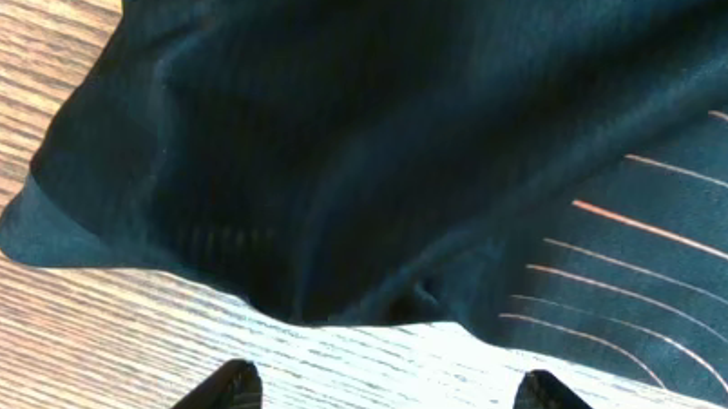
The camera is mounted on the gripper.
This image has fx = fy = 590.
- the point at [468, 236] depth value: 10.6cm
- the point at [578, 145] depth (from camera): 9.7cm
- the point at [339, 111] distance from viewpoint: 10.1cm
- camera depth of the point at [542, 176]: 10.0cm
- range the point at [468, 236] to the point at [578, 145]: 2.5cm
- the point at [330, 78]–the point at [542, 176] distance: 4.0cm
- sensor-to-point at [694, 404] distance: 12.3cm
